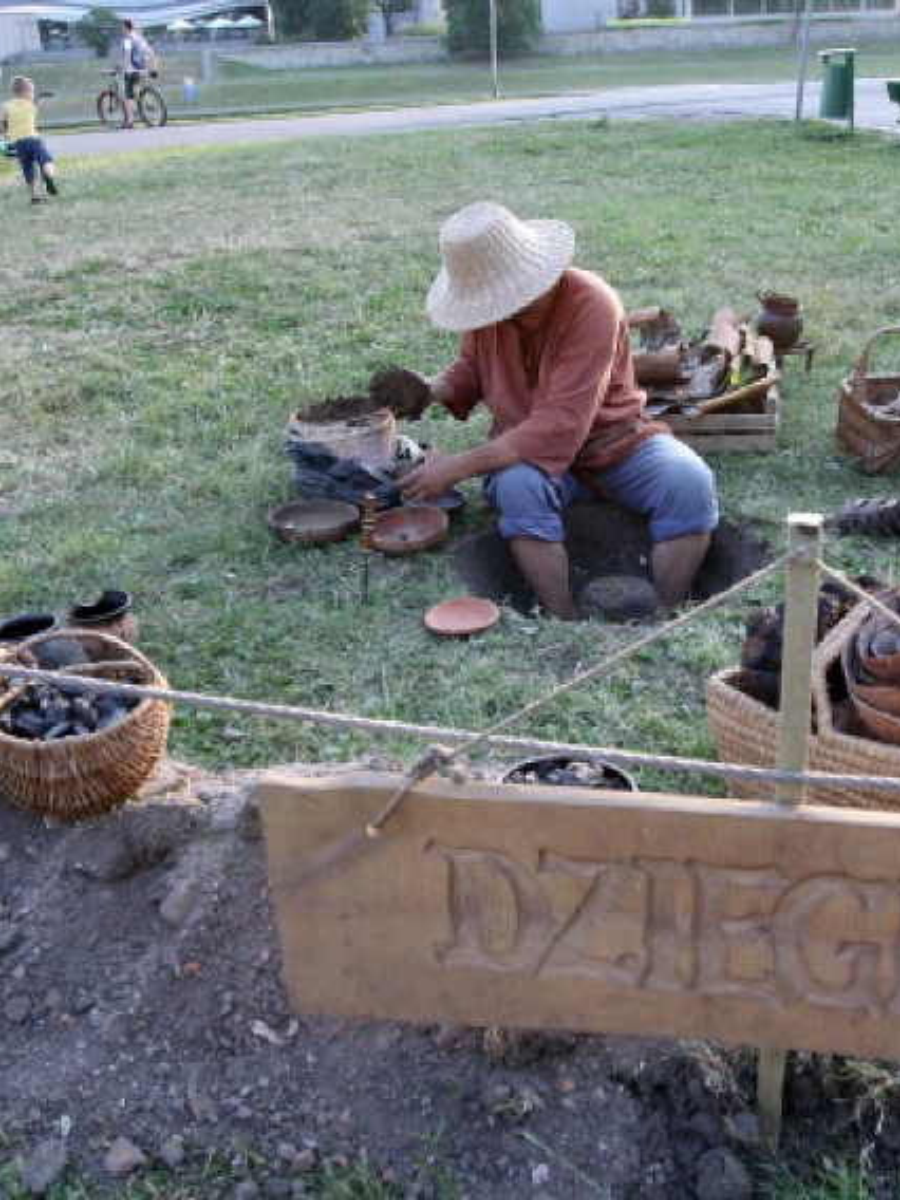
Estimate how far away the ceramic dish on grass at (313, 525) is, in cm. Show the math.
Edges: (268, 521), (360, 521)
True size: about 37.6 cm
Size in the image = 360 - 268 = 92 px
Focal length: about 1230 px
Depth = focal length * true size / size in the image = 1230 * 37.6 / 92 = 502.7 cm
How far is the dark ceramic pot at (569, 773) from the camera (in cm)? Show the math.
Edges: (503, 775), (635, 784)
True size: about 31.7 cm
Size in the image = sqrt((635 - 503)^2 + (784 - 775)^2) = 132 px
Depth = focal length * true size / size in the image = 1230 * 31.7 / 132 = 295.4 cm
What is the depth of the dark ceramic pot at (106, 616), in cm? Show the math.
Edges: (67, 611), (138, 631)
True size: about 24.2 cm
Size in the image = sqrt((138 - 67)^2 + (631 - 611)^2) = 74 px
Depth = focal length * true size / size in the image = 1230 * 24.2 / 74 = 402.2 cm
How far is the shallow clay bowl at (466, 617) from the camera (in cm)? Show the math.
Edges: (422, 623), (501, 612)
True size: about 27.4 cm
Size in the image = sqrt((501 - 422)^2 + (623 - 612)^2) = 80 px
Depth = focal length * true size / size in the image = 1230 * 27.4 / 80 = 421.3 cm
